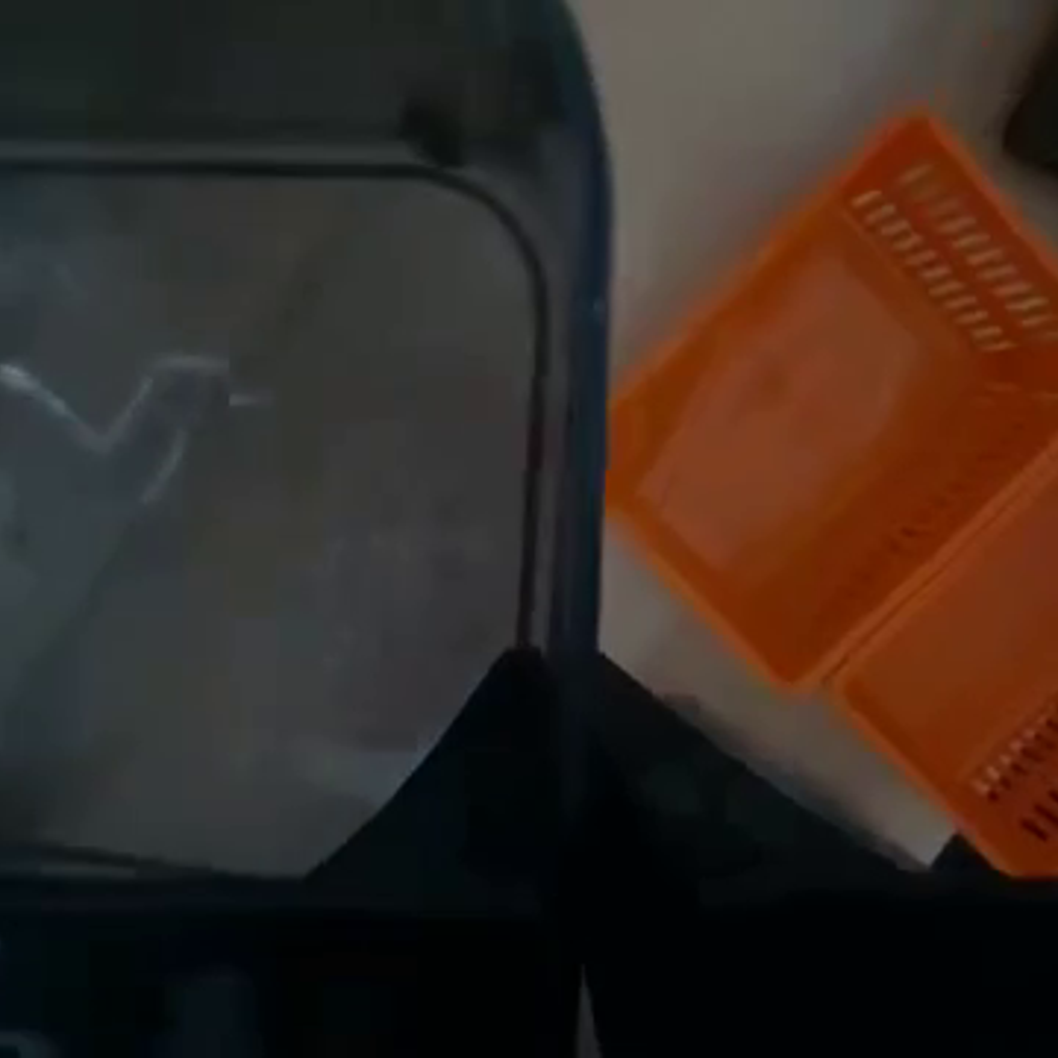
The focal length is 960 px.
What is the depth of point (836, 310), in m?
0.341
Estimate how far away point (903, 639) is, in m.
0.364
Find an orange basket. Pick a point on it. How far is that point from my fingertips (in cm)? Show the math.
Where the fingertips would meet: at (558, 705), depth ≈ 11.0 cm
Orange basket: at (897, 357), depth ≈ 34.6 cm
Forward = object depth - fingertip depth = 34.6 - 11.0 = 23.6 cm
Right of the fingertips ≈ 14.6 cm
Down from the fingertips ≈ -8.5 cm
Distance = sqrt(forward^2 + right^2 + down^2) = sqrt(23.6^2 + 14.6^2 + (-8.5)^2) = 29.0 cm
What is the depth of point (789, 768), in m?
0.377
